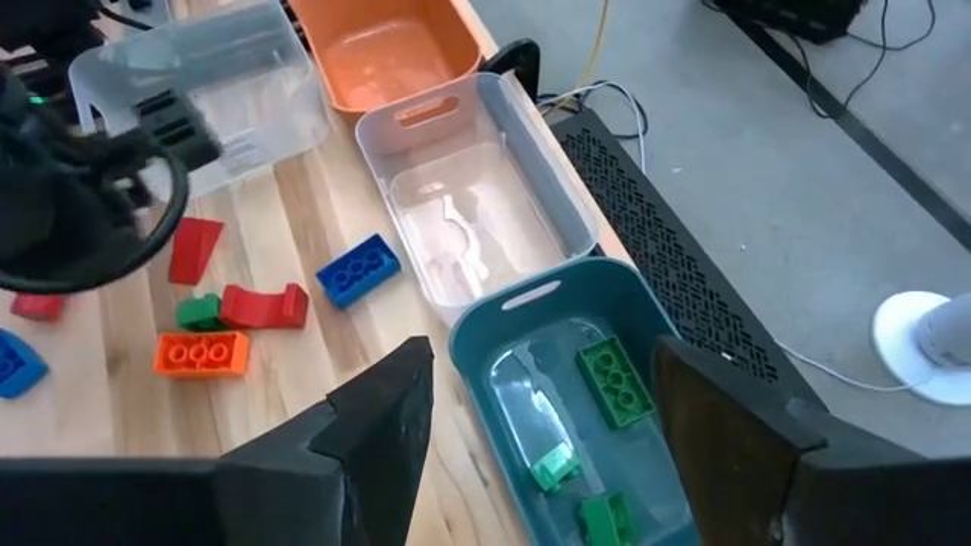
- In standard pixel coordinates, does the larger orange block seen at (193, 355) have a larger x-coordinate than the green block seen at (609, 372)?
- No
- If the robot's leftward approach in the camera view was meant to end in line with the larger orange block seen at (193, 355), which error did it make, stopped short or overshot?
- Stopped short
